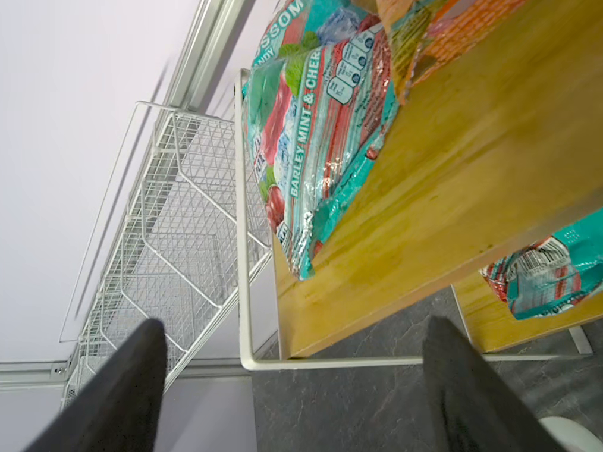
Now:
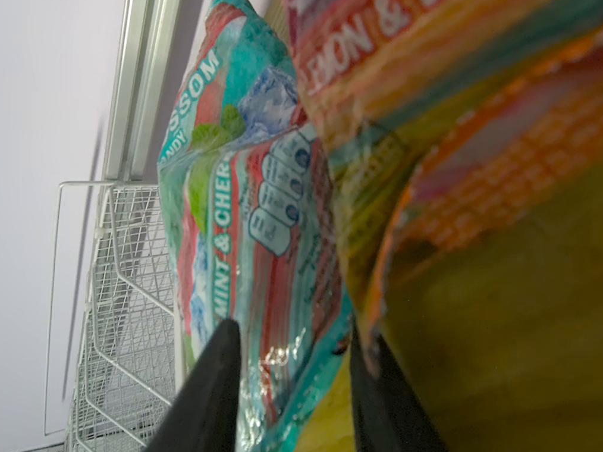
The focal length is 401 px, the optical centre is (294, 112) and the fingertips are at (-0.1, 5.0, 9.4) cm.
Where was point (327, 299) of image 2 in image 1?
[370, 124]
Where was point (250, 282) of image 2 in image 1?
[323, 120]
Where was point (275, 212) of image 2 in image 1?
[344, 79]
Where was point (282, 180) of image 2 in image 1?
[353, 58]
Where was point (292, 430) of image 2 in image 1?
[335, 211]
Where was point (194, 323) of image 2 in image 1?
[279, 154]
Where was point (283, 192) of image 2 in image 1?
[353, 66]
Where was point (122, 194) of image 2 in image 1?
[180, 120]
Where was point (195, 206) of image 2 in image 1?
[291, 80]
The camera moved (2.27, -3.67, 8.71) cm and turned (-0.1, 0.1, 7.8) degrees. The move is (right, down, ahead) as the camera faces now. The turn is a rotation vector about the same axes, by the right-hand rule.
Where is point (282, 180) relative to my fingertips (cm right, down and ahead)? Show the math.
Same point in image 1: (353, 58)
Lens distortion: small, but non-square pixels can throw off triangulation
Estimated depth ~ 9.9 cm
Right of the camera = (x - centre x) * depth / focal length = (282 - 294) * 9.9 / 401 = -0.3 cm
Down from the camera = (y - centre y) * depth / focal length = (180 - 112) * 9.9 / 401 = 1.7 cm
Offset = (right, down, depth) - fingertips = (-0.3, 1.7, 9.9) - (-0.1, 5.0, 9.4) = (-0.2, -3.3, 0.5) cm
Would the fingertips close on that exact spot? no
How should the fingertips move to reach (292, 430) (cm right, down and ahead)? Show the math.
Same point in image 1: (335, 211)
Lens distortion: small
Without the rotation = (335, 211) rotated by (0.1, -0.1, -7.8) degrees = (347, 204)
Parallax in y = 204 - 430 = -226 px
Pixels from centre = 204 - 112 = 92 px
Depth = (focal length * move down - pixels from centre * move ahead) / parallax = (401 * (-3.67) - 92 * 8.71) / (-226) = (-1471.67 - 801.32) / (-226) = -2272.99 / (-226) = 10.1 cm
Right of the camera ~ -0.1 cm
Down from the camera ~ 7.6 cm
Offset = (right, down, depth) - fingertips = (-0.1, 7.6, 10.1) - (-0.1, 5.0, 9.4) = (0.0, 2.6, 0.7) cm
Would the fingertips close on that exact spot? no
